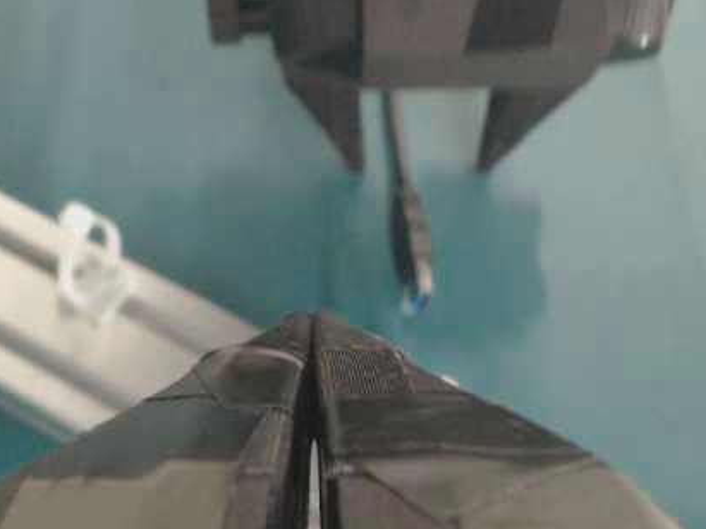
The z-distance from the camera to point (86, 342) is 35.0 cm.
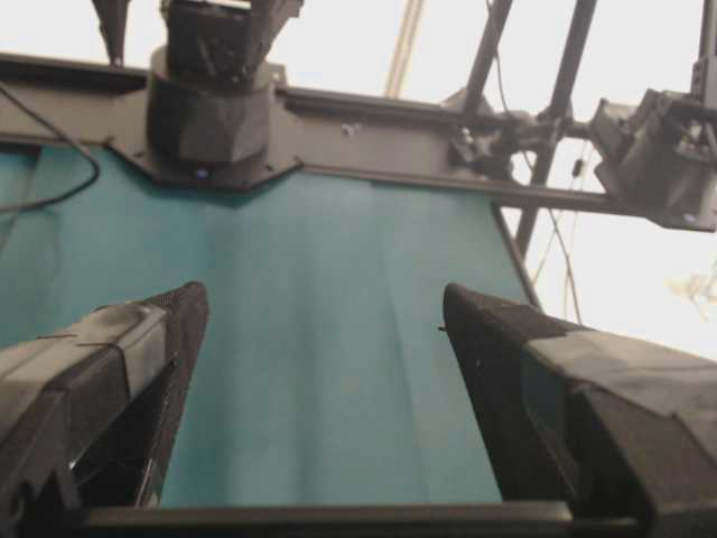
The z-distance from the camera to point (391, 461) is 50.1 cm.
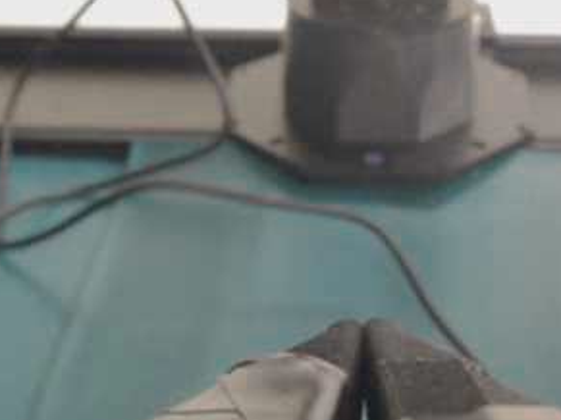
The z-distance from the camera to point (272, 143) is 81.6 cm.
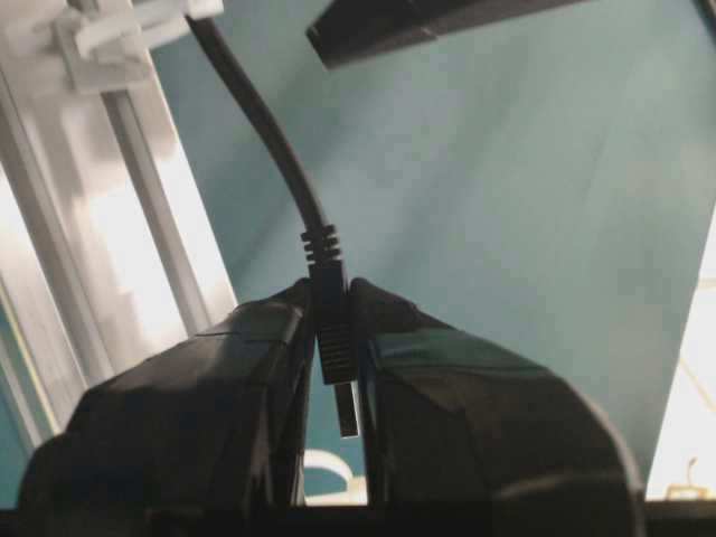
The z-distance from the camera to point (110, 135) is 17.9 cm.
